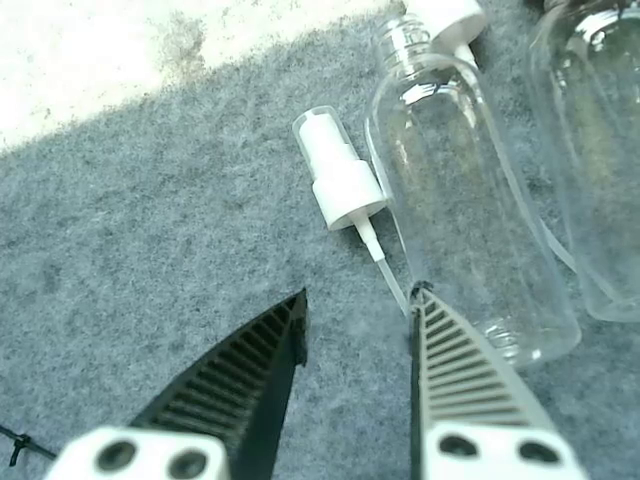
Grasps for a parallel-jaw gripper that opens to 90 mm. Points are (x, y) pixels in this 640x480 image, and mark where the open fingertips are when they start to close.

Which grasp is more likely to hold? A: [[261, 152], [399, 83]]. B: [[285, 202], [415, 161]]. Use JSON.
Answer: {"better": "B", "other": "blocked"}

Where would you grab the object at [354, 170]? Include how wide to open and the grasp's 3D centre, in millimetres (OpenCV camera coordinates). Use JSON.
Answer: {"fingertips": [[293, 206], [406, 162]], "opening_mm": 45, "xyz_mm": [11, -20, 167]}

